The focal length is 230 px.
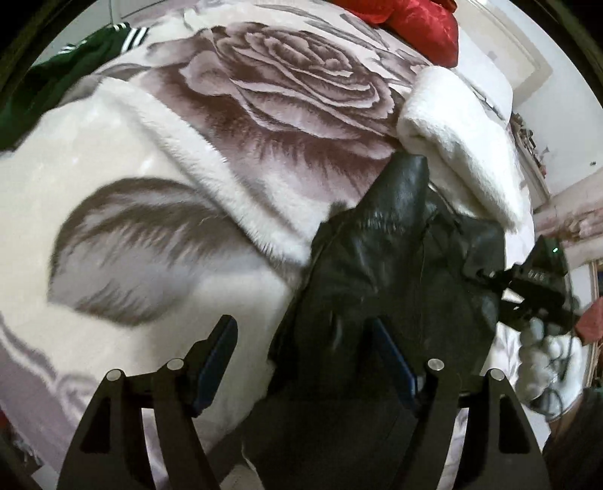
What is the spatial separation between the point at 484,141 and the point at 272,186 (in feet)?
1.05

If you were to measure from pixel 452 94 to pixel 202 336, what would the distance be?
17.99 inches

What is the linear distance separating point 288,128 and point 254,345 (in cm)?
21.3

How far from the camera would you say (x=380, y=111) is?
0.28 m

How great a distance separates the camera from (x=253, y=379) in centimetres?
17.4

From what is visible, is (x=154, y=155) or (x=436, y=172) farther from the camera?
(x=436, y=172)

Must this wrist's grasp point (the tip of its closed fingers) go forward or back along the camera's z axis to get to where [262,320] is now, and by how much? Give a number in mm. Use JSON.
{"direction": "forward", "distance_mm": 58}

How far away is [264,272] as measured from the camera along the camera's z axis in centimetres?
19.8

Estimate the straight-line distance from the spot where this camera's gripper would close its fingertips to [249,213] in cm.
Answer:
9.3

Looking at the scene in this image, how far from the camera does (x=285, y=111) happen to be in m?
0.22

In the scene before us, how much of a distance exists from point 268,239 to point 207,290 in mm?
68

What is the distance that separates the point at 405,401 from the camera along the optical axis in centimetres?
6.7

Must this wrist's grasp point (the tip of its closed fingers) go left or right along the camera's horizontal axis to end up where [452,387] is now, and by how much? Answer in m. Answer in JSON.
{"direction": "right", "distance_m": 0.052}

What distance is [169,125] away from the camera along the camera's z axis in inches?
6.95

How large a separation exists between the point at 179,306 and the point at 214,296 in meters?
0.03

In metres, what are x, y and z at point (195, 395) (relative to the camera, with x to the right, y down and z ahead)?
(-0.036, 0.047, 0.061)

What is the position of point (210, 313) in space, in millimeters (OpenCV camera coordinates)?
(-77, 49, 178)

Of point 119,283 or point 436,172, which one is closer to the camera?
point 119,283

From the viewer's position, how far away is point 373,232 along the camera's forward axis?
0.523ft

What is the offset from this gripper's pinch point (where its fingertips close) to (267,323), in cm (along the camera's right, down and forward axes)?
(-3.0, 2.4, 5.9)

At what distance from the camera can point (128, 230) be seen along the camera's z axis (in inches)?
6.58

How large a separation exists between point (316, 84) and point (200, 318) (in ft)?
1.02

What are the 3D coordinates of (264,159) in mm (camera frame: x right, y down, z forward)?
(-35, -87, 198)

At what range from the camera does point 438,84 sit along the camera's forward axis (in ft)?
0.79

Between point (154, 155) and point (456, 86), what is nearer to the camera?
point (154, 155)
